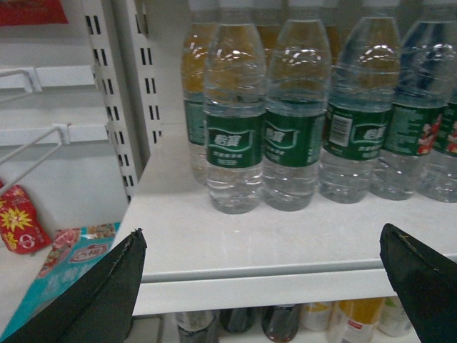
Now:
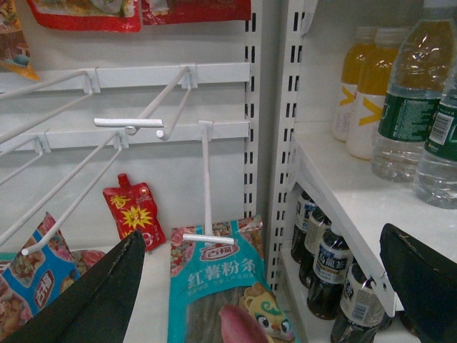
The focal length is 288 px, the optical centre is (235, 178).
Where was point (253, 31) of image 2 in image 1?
[99, 33]
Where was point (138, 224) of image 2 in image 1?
[16, 226]
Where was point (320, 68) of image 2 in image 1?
[174, 71]
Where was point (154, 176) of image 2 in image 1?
[29, 178]
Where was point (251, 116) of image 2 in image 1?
[117, 119]
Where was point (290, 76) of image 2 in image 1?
[146, 79]
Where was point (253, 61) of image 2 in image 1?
[105, 64]
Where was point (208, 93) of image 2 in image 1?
[63, 96]
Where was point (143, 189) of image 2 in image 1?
[18, 191]
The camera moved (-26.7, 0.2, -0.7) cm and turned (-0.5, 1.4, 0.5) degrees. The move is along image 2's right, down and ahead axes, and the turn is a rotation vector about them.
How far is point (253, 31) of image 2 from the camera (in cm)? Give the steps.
Same point in image 1: (99, 33)
Lens distortion: small
Without the rotation = (99, 33) rotated by (0.5, -1.4, -0.5) degrees = (88, 29)
Parallax in x = 88 - 253 = -165 px
Pixels from centre = 88 - 235 = -147 px
Depth = (focal length * move right - pixels from centre * move ahead) / parallax = (288 * (-26.7) - (-147) * (-0.7)) / (-165) = (-7689.6 - 102.9) / (-165) = -7792.5 / (-165) = 47.2 cm
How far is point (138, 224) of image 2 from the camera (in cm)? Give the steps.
Same point in image 1: (16, 226)
Lens distortion: small
Without the rotation = (16, 226) rotated by (0.5, -1.4, -0.5) degrees = (5, 226)
Parallax in x = 5 - 138 = -133 px
Pixels from centre = 5 - 235 = -230 px
Depth = (focal length * move right - pixels from centre * move ahead) / parallax = (288 * (-26.7) - (-230) * (-0.7)) / (-133) = (-7689.6 - 161) / (-133) = -7850.6 / (-133) = 59.0 cm
